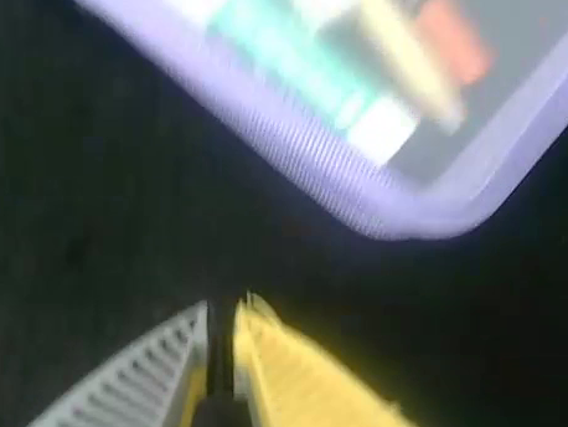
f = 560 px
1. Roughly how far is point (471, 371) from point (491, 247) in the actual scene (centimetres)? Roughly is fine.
Close to 3 centimetres.
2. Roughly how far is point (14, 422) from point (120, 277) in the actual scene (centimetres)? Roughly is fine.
Close to 5 centimetres.
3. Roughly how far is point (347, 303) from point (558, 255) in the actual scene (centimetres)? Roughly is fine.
Close to 6 centimetres.
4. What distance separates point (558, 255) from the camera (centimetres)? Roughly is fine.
Approximately 16 centimetres.
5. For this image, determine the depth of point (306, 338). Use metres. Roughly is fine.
Roughly 0.15 metres from the viewpoint.
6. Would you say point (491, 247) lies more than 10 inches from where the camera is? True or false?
false
